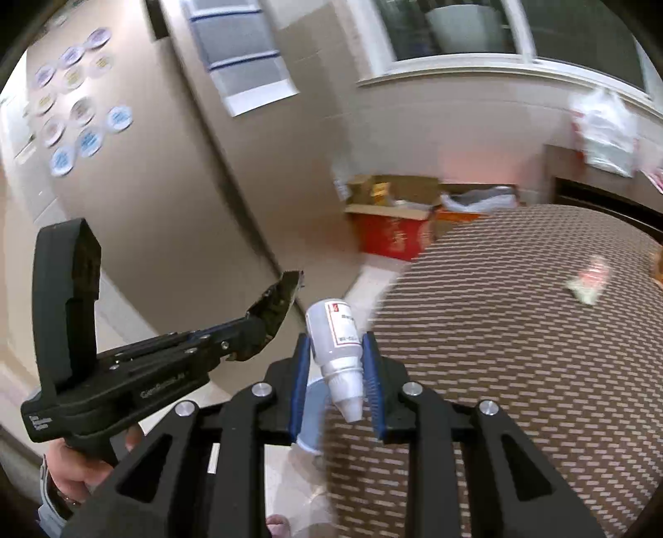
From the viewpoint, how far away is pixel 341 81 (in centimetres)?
102.3

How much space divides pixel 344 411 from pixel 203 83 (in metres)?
0.825

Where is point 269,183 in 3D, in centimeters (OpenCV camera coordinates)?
(-21.3, -31.4, 79.2)

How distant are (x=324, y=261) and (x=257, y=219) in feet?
1.297

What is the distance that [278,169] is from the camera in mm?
808

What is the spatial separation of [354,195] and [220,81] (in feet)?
2.879

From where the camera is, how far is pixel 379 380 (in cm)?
8.1

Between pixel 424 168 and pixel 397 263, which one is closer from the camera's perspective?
pixel 424 168

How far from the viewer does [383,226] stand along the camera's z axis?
1253 mm

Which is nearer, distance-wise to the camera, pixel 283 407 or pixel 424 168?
pixel 283 407

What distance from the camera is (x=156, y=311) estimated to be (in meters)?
0.584

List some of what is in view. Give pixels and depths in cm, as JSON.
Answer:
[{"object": "smooth white plastic bottle", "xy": [338, 343], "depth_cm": 10.9}]

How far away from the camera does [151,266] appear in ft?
1.817

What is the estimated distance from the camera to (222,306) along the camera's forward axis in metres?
0.763

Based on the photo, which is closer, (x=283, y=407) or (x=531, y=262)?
(x=283, y=407)

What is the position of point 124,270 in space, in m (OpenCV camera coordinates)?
(-0.536, -0.018, 0.490)

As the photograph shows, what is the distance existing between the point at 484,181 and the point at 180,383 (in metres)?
1.255

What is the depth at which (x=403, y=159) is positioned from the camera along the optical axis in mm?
1169
